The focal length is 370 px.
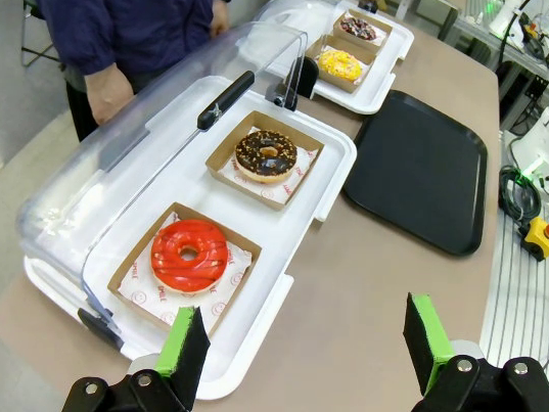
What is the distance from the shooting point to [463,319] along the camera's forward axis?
47.4 centimetres

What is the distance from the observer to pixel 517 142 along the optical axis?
0.920 meters

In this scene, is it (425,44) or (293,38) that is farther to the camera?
(425,44)

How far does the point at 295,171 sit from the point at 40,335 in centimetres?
43.1

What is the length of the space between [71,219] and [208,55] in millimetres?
271

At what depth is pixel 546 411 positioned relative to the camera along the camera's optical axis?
6.6 centimetres

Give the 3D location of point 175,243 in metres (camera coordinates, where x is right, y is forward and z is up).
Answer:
(-0.118, 0.427, -0.045)

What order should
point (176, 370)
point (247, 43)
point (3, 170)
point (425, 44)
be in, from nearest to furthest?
point (176, 370) < point (247, 43) < point (425, 44) < point (3, 170)

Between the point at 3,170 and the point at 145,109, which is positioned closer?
the point at 145,109

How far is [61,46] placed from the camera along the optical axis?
472mm

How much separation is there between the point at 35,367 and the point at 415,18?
10.054 feet

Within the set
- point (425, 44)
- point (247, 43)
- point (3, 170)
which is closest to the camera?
point (247, 43)

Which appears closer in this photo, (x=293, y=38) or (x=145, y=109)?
(x=145, y=109)

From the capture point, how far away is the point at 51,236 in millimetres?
292

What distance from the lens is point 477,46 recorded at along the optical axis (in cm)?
208.9

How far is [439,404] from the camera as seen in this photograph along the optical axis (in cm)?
7.8

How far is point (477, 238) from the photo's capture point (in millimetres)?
552

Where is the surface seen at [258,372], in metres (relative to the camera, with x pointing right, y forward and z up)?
(-0.020, 0.397, -0.192)

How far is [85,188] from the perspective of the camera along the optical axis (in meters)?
0.331

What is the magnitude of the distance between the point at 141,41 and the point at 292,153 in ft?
1.159

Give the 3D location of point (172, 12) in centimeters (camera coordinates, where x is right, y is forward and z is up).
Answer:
(-18.6, 58.4, 34.6)

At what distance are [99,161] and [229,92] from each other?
14.9cm

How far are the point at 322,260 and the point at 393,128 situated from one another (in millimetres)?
332
